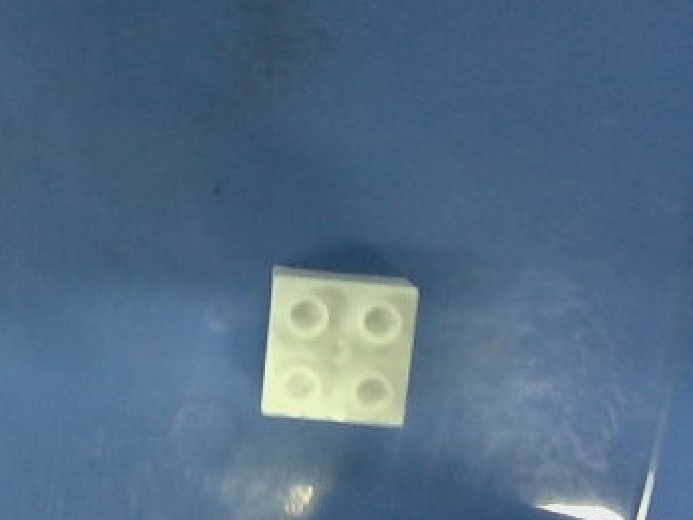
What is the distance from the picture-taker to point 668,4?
221 mm

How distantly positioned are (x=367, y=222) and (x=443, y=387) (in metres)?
0.045

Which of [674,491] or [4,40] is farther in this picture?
[674,491]

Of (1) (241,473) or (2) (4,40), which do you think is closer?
(2) (4,40)

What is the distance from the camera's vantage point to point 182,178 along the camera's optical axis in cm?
21.3

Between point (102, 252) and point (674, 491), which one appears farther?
point (674, 491)

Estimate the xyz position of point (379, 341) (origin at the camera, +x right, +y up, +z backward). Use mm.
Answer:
(7, -18, -205)

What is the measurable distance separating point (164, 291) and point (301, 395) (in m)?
0.042

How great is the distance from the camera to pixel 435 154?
21.9 centimetres

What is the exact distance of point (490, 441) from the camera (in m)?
0.232

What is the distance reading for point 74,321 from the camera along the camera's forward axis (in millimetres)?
215

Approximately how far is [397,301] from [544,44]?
69mm

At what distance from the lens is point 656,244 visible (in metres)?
0.230

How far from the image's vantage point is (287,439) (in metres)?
0.226

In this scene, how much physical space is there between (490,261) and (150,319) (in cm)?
8.3

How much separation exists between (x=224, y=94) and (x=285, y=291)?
0.048m

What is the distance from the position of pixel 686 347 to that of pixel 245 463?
0.111 metres

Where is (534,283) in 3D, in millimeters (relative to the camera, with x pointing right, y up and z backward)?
(45, -6, -227)

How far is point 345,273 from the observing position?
220mm

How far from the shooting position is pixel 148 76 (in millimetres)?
209

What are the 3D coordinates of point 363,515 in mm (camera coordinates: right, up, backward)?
(4, -64, -231)
